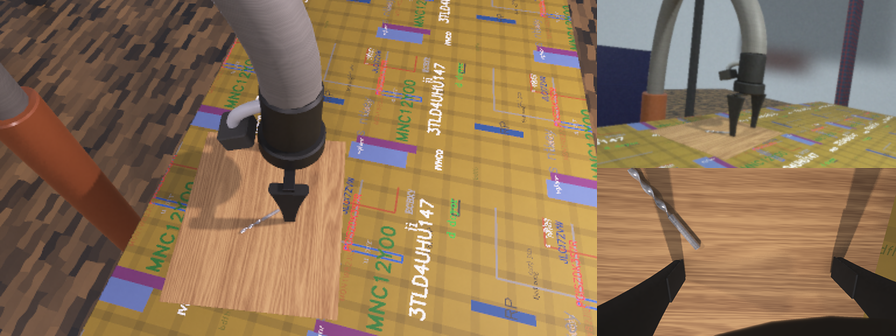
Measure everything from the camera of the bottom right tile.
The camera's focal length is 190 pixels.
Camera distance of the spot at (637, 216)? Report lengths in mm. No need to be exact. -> 122
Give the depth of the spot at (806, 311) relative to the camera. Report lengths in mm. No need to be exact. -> 146
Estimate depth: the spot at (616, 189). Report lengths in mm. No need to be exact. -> 116
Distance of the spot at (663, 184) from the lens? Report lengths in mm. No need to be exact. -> 116
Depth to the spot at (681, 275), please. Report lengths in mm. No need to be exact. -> 126
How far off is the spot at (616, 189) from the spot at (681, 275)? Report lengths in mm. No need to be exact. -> 65
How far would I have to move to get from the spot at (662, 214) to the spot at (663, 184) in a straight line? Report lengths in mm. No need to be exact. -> 18
